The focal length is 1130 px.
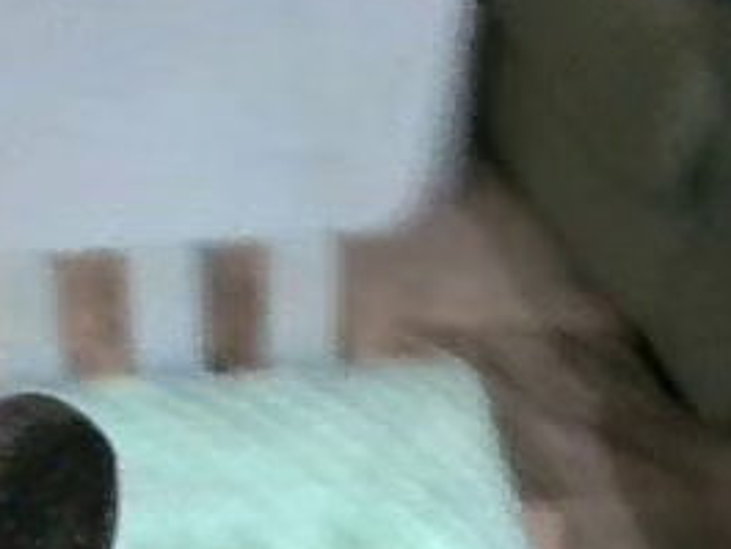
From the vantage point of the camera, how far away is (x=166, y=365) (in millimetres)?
756

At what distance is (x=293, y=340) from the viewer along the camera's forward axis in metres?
0.780

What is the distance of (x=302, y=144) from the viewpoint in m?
0.717

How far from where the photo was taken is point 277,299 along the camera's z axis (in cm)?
76.8

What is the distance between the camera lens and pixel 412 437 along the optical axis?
72.2 centimetres

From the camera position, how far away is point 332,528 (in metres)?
0.659

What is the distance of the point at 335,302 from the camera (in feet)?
2.562

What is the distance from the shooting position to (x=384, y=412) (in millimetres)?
737
